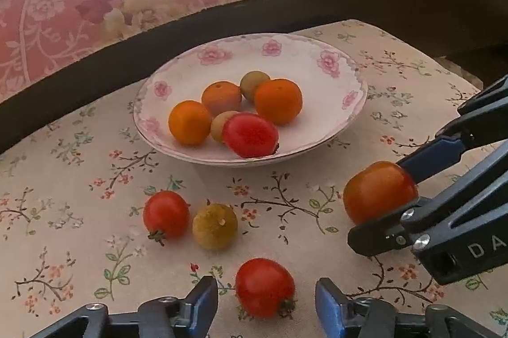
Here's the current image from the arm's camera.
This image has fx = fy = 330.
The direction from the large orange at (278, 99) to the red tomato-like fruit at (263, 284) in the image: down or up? Down
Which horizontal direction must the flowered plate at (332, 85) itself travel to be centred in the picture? Left
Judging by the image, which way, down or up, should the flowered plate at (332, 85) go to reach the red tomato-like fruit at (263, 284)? Down
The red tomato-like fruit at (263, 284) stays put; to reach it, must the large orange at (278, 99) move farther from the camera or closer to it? Closer
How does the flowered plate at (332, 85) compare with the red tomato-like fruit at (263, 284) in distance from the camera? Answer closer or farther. Farther
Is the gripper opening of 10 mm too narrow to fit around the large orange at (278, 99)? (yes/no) Yes
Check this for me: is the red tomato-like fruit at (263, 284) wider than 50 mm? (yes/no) No
